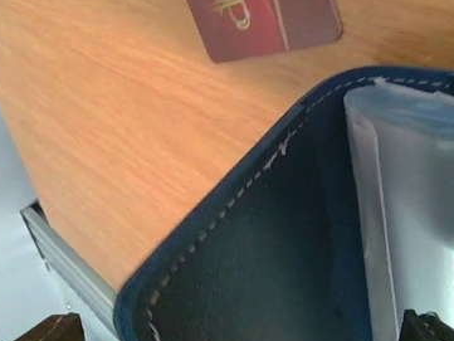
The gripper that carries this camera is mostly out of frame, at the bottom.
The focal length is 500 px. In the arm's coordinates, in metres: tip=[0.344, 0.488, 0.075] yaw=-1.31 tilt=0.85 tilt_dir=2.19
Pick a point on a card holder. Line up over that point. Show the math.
Card holder: pixel (244, 321)
Spot straight below the gripper: (248, 333)
Offset right in the image: about -0.004 m
Offset up in the image: about -0.003 m
Image right, in the arm's axes = (cos(yaw), sin(yaw)) = (cos(-1.31), sin(-1.31)) = (0.258, -0.966)
Image up, in the arm's axes = (-sin(yaw), cos(yaw)) = (0.966, 0.258)
Move = offset right * image right + offset up * image up = -0.004 * (0.258, -0.966) + (-0.003) * (0.966, 0.258) = (-0.004, 0.003) m
Target = tip + move = (0.344, 0.488) + (-0.004, 0.003) = (0.340, 0.491) m
Distance to move = sqrt((-0.004)^2 + 0.003^2) = 0.005 m
Already lined up (within 0.02 m)? 0.005 < 0.02, so yes
